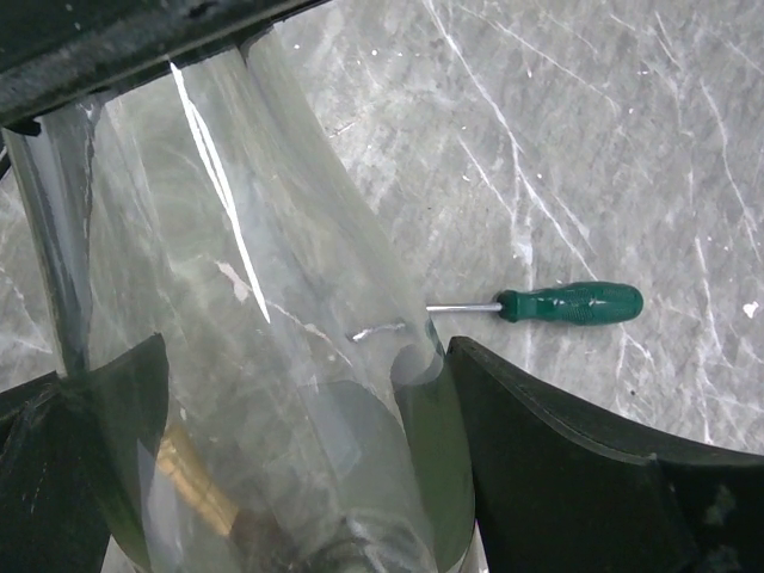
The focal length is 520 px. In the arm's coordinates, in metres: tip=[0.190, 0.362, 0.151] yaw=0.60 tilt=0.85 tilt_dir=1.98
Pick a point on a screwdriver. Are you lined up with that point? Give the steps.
Screwdriver: pixel (597, 303)
Where the gripper would land if lowered straight down: (254, 308)
Error right in the image ≈ 0.201 m
Error up in the image ≈ 0.002 m
Image right, in the arm's axes = (cos(yaw), sin(yaw)) = (cos(0.60), sin(0.60)) = (0.825, 0.565)
Image up, in the arm's axes = (-sin(yaw), cos(yaw)) = (-0.565, 0.825)
Move = error right * image right + error up * image up = 0.201 * (0.825, 0.565) + 0.002 * (-0.565, 0.825) = (0.165, 0.115) m
Target = tip + move = (0.190, 0.362) + (0.165, 0.115) = (0.355, 0.477) m
Distance to move = sqrt(0.165^2 + 0.115^2) = 0.201 m
Lined up (within 0.02 m)? 0.201 >= 0.02, so no
